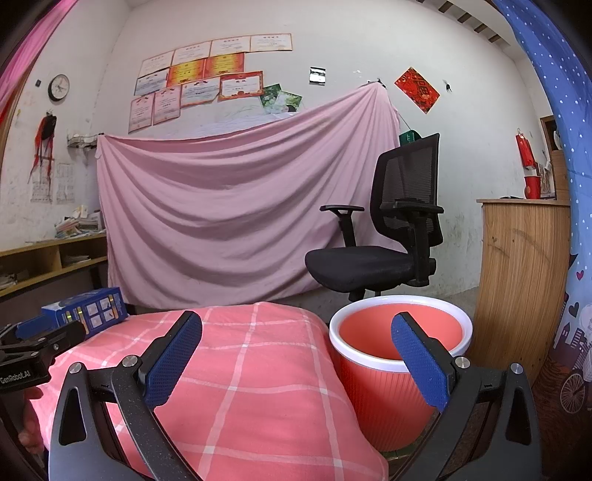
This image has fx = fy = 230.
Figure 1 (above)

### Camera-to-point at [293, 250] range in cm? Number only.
118.5

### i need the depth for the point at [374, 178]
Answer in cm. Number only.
105.8

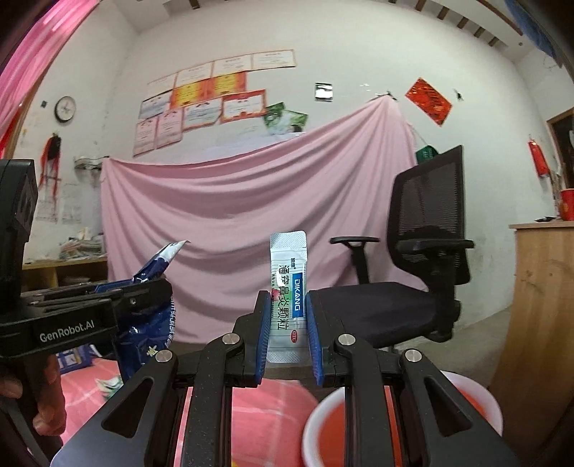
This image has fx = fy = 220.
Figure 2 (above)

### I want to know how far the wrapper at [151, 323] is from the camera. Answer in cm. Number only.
12.4

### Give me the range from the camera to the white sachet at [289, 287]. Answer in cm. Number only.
12.2

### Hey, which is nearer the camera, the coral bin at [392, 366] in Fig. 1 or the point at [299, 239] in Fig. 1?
coral bin at [392, 366] in Fig. 1

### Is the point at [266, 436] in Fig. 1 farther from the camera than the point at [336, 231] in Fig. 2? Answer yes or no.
No.

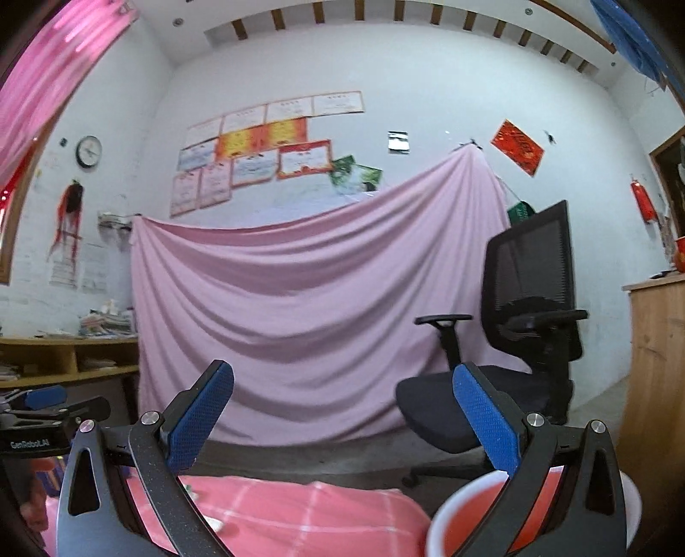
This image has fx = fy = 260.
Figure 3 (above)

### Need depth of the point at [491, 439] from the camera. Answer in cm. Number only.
6.9

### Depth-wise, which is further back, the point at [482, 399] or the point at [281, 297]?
point at [281, 297]

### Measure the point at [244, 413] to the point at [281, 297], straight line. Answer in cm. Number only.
52.5

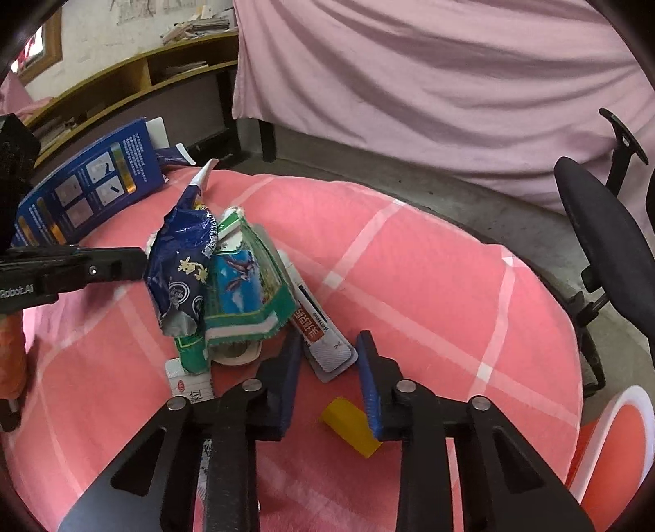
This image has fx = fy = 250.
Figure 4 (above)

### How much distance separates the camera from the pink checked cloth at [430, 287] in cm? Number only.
14.2

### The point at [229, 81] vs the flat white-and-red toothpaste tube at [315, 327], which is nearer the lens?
flat white-and-red toothpaste tube at [315, 327]

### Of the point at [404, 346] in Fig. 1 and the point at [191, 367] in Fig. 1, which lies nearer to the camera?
point at [404, 346] in Fig. 1

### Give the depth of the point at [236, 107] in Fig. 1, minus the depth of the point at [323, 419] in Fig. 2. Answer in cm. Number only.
89.4

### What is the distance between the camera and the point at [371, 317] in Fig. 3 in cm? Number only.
101.1

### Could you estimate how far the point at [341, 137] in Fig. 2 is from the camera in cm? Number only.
103.6

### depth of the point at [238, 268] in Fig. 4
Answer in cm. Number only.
11.9

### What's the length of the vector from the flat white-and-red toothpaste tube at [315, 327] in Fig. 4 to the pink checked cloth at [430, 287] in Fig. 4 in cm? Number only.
7.3

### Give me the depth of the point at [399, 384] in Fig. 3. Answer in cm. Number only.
79.4

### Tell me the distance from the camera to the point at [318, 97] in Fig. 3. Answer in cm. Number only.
124.2

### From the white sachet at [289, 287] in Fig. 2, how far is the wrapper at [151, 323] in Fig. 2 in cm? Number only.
10.0

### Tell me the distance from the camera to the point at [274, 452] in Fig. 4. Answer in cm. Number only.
8.5

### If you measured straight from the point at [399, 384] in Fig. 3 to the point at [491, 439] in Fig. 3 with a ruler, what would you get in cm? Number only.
78.3

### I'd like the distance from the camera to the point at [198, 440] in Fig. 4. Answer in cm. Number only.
6.0

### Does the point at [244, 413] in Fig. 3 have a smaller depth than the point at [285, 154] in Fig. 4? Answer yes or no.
Yes.

